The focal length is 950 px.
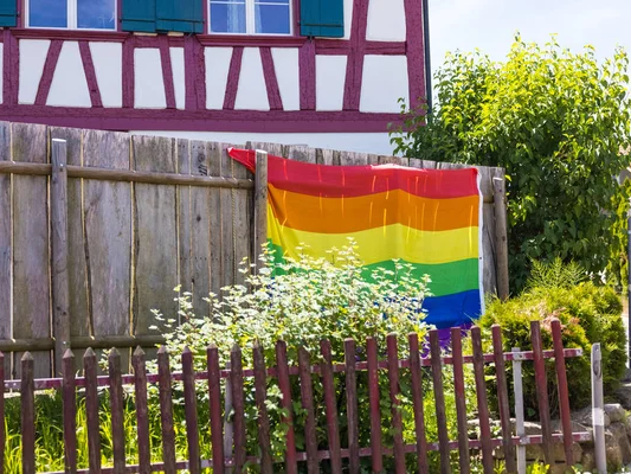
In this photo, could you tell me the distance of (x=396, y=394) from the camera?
5067mm

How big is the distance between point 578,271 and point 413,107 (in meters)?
4.39

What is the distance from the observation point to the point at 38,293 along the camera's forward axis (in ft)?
21.2

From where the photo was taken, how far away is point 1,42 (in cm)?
1196

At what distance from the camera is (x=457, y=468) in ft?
18.2

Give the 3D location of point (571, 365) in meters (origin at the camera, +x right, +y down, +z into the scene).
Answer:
(1.74, 0.87, 6.45)

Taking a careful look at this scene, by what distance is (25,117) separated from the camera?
12.0 metres

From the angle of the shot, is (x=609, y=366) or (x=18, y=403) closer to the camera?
(x=18, y=403)

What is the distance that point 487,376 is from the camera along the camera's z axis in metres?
6.20

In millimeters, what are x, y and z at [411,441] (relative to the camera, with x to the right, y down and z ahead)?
(562, 1197, 5567)

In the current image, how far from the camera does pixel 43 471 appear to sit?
4.85 m

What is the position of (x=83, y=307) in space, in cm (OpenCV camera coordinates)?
(-162, 49, 666)

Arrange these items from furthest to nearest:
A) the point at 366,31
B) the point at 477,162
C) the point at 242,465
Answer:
the point at 366,31 → the point at 477,162 → the point at 242,465

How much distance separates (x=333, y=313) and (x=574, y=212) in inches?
209

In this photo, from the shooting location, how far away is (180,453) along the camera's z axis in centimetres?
522

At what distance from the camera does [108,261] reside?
6.79 meters

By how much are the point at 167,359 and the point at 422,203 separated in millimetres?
4675

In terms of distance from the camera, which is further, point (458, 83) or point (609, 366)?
point (458, 83)

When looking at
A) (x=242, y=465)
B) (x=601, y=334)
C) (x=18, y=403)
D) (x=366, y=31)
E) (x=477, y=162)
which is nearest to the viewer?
(x=242, y=465)

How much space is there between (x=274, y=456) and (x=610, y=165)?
6.18 meters

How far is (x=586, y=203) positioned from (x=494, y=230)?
1.02 metres

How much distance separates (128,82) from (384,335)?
7842 millimetres

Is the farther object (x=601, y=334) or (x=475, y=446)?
(x=601, y=334)
